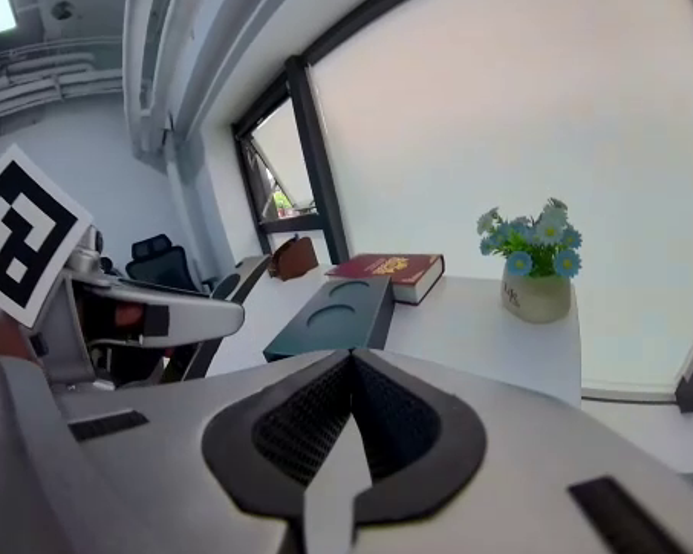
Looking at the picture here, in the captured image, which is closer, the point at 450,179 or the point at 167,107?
the point at 450,179

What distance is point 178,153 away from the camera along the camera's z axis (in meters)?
1.786

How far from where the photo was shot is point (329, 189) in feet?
3.638

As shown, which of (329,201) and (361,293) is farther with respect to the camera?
(329,201)

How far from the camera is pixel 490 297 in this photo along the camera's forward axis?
40.7cm

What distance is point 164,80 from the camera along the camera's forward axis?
2.800 feet

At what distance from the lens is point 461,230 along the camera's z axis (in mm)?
799

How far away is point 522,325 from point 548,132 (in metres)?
0.608

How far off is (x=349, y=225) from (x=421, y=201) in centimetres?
43.6

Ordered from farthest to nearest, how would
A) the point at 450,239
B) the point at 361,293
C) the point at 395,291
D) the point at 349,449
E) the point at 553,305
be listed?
the point at 450,239 → the point at 395,291 → the point at 361,293 → the point at 553,305 → the point at 349,449

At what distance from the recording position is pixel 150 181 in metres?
1.892

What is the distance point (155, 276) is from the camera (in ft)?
5.246

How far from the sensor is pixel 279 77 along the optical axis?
997 millimetres

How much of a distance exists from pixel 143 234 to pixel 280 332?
2.605 meters

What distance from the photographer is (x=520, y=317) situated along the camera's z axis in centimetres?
32.4

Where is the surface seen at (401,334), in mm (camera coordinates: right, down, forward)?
(94, 100, 392)

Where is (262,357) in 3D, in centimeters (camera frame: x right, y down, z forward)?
(-15.8, 15.5, 42.4)

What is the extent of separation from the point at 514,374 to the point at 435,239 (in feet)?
2.353

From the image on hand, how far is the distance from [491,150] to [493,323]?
0.596 metres

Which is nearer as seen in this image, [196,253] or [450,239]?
[450,239]

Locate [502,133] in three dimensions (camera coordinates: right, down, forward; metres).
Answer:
(0.500, -0.436, 0.553)

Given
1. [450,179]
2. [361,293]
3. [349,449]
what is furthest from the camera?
[450,179]

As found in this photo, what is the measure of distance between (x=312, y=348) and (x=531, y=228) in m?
0.356
